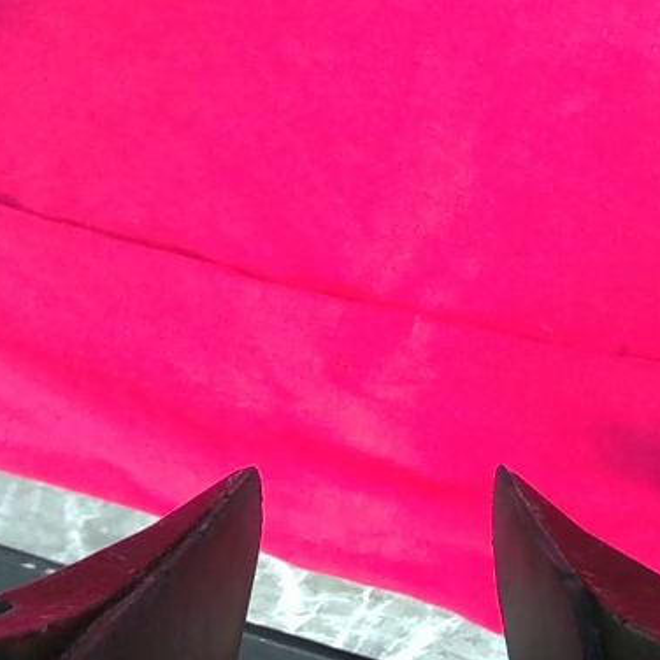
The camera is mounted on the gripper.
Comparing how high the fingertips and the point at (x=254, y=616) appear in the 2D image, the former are higher.
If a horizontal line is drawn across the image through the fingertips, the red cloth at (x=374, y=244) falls above it.
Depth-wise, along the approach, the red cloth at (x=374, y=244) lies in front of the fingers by 8.7 cm.
